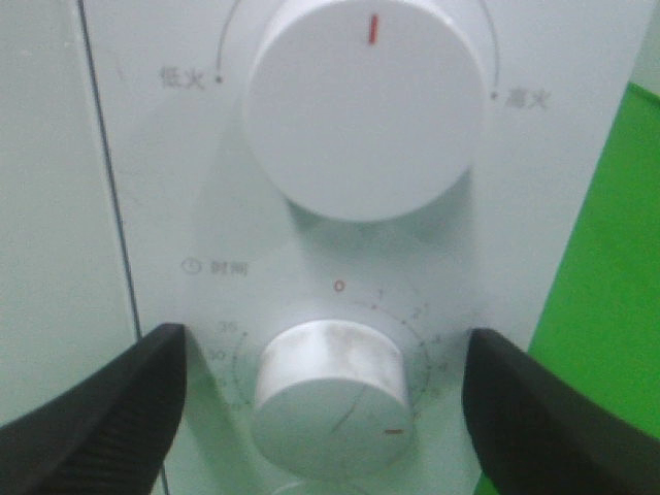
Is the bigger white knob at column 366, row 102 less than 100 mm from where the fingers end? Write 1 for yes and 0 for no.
1
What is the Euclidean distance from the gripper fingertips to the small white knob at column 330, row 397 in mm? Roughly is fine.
11 mm
